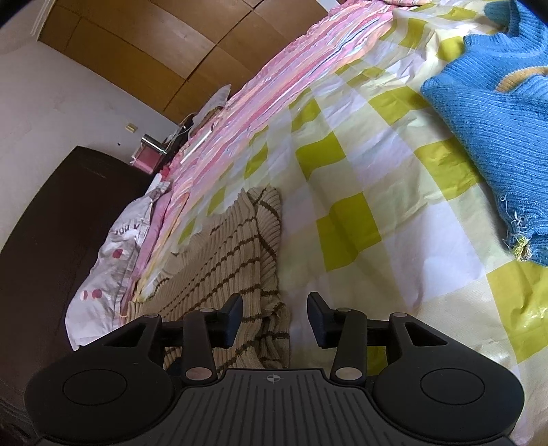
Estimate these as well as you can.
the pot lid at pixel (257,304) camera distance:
not in this picture
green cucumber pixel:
can't see any green cucumber
the point at (272,337)–the point at (332,329) distance:
4.3 inches
depth reading for the point at (352,79):
12.2 inches
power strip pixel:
no power strip in this image
checked bedsheet visible:
yes
